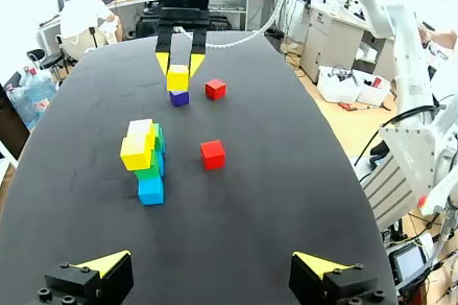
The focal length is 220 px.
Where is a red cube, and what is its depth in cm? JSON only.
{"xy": [213, 151], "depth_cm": 32.6}
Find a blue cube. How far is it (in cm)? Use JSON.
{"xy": [150, 188], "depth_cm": 28.7}
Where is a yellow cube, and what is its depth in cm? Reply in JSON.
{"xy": [177, 73], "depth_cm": 28.8}
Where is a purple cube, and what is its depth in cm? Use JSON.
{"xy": [177, 97], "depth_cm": 41.4}
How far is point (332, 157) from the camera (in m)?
0.360
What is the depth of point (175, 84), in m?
0.300
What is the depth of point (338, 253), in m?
0.262
